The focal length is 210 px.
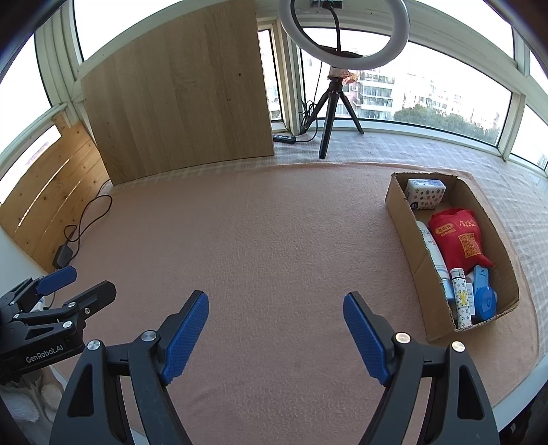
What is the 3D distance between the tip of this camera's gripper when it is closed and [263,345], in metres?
0.14

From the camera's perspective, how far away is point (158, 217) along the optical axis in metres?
0.40

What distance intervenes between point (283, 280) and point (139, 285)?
0.24m

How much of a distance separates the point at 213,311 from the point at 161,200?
311mm

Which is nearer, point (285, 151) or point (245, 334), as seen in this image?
point (245, 334)

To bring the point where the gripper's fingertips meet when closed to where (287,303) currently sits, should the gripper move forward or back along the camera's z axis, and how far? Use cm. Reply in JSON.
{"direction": "forward", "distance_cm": 13.1}

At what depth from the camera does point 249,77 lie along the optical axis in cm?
35.1

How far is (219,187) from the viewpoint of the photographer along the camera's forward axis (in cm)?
42.7

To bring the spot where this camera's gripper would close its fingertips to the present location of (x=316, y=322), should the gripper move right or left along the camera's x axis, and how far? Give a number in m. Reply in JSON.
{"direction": "right", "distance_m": 0.050}

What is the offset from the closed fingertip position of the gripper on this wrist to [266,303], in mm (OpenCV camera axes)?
(-12, 48, 135)

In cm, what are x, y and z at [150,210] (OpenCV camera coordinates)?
(-28.5, -6.2, 42.1)

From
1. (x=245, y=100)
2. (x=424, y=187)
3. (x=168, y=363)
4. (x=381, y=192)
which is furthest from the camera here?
(x=245, y=100)

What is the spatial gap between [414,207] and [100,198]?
847 millimetres

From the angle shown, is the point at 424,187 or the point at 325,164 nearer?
the point at 424,187

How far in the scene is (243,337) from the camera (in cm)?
23.9

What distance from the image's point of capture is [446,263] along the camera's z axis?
0.22 meters

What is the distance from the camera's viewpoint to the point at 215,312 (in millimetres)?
264

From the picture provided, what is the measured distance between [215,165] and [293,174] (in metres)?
0.20

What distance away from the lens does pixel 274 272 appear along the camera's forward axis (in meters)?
0.29

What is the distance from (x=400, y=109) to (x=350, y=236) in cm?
50.2

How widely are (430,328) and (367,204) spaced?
23.0 centimetres

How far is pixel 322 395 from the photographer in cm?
18.3

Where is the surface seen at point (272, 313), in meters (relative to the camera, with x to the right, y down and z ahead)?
(-0.003, 0.095, 0.254)

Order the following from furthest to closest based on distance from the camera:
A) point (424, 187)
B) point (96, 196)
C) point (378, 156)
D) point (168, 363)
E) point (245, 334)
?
1. point (96, 196)
2. point (378, 156)
3. point (424, 187)
4. point (245, 334)
5. point (168, 363)

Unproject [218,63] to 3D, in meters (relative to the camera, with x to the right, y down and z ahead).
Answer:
(-0.121, -0.373, 0.326)

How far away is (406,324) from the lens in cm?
21.5

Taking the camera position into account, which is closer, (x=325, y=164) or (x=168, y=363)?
(x=168, y=363)
